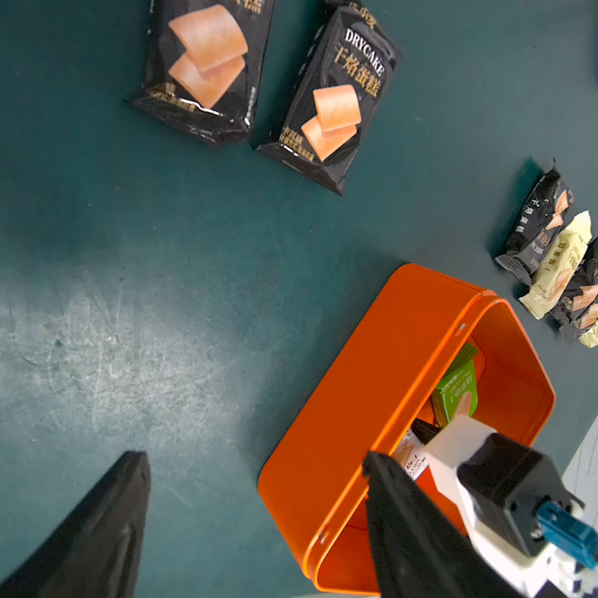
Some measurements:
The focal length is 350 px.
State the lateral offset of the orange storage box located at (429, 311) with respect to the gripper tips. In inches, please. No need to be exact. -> right: 4
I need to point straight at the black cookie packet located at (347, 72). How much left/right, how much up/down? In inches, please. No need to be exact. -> right: 2; up: 4
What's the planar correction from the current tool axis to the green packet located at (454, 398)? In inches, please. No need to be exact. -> right: 6; down: 5
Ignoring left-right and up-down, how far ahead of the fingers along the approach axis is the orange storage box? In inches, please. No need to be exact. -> 4
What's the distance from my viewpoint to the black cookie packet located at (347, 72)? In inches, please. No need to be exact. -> 6
